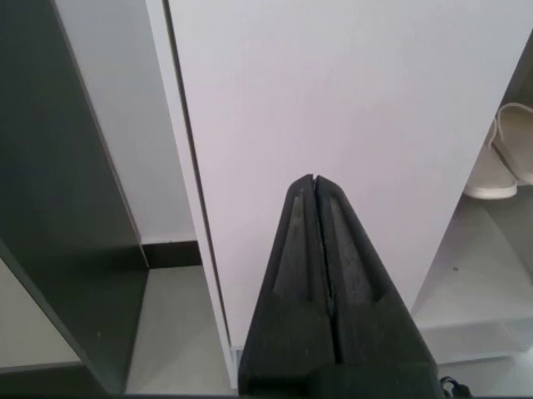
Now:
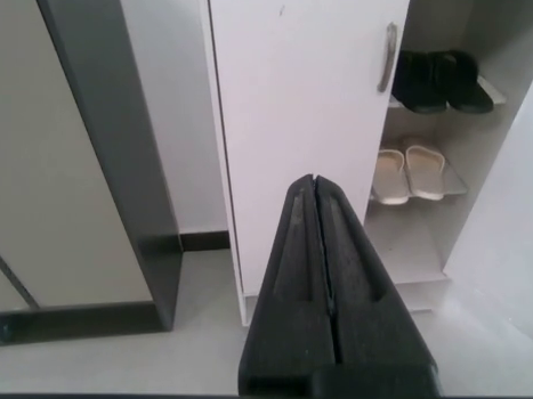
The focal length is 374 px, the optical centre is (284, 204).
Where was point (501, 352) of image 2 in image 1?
out of view
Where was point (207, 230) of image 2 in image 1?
[180, 240]
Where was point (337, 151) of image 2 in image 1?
[421, 86]
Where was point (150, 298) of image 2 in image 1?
[72, 355]
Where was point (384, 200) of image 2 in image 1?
[476, 192]
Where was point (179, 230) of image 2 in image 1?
[141, 240]
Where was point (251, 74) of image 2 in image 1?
out of view
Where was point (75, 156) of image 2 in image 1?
out of view
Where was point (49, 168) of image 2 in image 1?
out of view
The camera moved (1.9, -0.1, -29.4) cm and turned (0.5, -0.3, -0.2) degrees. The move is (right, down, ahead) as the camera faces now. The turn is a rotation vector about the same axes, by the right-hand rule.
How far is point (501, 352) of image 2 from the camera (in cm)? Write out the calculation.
In image 1: out of view, so can't triangulate
Estimated depth ~ 82.4 cm
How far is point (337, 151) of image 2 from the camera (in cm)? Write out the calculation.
In image 1: (421, 86)
Lens distortion: small
Without the rotation = (421, 86) rotated by (-0.5, 0.3, 0.2) degrees = (423, 90)
Disparity in x = 423 - 337 = 86 px
Pixels from centre = 423 - 284 = 139 px
Depth = (focal length * move right - pixels from centre * move ahead) / disparity = (374 * 1.9 - 139 * (-29.4)) / 86 = (710.6 - (-4086.6)) / 86 = 4797.2 / 86 = 55.8 cm
